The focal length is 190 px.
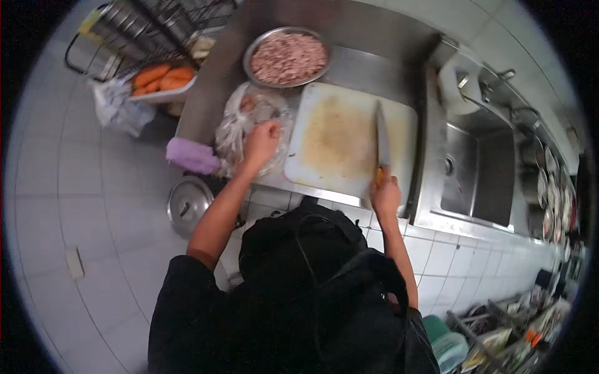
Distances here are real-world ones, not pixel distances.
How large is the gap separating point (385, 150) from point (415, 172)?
0.122 metres

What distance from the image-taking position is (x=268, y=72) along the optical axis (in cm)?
52.0

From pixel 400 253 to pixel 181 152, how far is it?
57.7 centimetres

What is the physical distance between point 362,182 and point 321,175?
127 mm

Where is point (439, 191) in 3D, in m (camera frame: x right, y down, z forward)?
(0.437, -0.016, 0.479)

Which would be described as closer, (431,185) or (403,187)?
(431,185)

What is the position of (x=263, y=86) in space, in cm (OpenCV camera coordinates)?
(-11.5, -36.2, 54.9)

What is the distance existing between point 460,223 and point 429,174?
0.749ft

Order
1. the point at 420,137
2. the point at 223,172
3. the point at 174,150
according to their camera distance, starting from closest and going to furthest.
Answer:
the point at 174,150 → the point at 420,137 → the point at 223,172

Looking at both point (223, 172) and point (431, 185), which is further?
point (223, 172)

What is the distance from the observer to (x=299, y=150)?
1.873 ft

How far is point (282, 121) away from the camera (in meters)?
0.572

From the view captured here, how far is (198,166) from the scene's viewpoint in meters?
0.490

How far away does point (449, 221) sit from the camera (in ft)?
1.551

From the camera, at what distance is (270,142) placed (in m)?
0.429

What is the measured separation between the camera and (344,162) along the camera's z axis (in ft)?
1.827

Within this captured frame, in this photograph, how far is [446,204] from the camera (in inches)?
28.00

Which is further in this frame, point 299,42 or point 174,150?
point 299,42

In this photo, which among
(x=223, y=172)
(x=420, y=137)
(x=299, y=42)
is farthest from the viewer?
(x=223, y=172)

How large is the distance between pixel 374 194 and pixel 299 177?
228mm

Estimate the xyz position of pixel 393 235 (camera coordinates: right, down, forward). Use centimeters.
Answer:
(22.1, 9.1, 40.1)

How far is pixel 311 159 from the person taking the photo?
0.570m

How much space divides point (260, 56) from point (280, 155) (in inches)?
14.58
